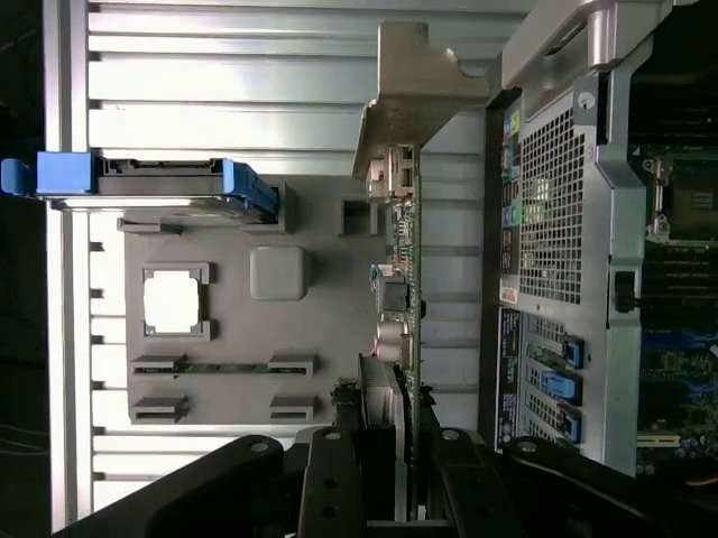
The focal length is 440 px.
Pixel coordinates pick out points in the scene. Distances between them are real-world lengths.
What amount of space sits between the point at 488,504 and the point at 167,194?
20.2cm

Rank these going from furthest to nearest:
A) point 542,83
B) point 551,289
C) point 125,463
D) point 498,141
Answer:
point 125,463
point 498,141
point 542,83
point 551,289

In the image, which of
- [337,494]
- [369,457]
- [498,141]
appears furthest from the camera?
[498,141]

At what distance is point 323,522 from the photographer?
0.236 feet

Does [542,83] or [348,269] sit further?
[348,269]

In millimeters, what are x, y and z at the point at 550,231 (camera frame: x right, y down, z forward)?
(121, -27, 277)

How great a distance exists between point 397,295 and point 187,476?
0.07 meters

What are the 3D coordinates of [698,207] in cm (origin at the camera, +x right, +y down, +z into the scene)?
(28.1, -5.5, 36.0)

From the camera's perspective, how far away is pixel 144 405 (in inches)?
13.97

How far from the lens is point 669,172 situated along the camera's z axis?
1.167 feet

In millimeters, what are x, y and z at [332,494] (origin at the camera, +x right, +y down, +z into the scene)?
(-5, 41, 81)

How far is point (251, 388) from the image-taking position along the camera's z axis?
375 millimetres

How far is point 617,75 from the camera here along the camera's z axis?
0.726 ft

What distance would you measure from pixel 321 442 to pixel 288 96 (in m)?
0.33

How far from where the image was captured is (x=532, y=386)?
34.4 cm

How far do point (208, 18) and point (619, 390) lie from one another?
15.90 inches

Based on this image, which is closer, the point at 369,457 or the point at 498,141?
the point at 369,457

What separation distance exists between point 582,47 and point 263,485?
0.959 ft

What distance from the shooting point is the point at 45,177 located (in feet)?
0.70

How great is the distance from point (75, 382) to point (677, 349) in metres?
0.51

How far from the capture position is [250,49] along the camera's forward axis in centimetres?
37.0

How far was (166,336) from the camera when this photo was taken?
0.36 m

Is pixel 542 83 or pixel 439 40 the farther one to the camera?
pixel 439 40
